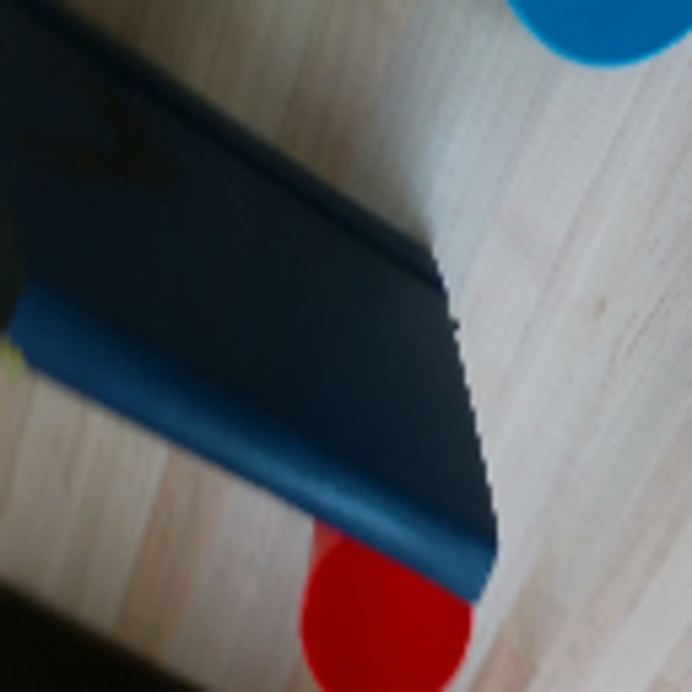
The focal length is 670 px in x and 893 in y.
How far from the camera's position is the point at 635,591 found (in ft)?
1.236

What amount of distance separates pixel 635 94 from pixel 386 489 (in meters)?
0.201

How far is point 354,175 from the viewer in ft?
1.015

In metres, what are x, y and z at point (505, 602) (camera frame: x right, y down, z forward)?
(0.090, 0.109, 0.379)

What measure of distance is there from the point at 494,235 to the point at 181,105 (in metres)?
0.149

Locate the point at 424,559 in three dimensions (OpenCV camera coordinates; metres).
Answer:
(0.020, 0.043, 0.176)

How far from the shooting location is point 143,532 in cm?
35.8

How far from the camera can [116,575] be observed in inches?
14.42

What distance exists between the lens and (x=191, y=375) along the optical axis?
0.545 ft

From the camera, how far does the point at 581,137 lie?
0.303 m

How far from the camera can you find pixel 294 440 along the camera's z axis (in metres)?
0.171

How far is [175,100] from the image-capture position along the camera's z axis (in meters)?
0.276

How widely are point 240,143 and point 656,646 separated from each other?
12.37 inches

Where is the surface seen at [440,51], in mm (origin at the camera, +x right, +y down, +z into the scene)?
(41, -96, 293)

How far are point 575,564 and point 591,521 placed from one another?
22mm

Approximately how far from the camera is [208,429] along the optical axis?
0.165m

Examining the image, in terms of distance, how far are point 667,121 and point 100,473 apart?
0.987 ft
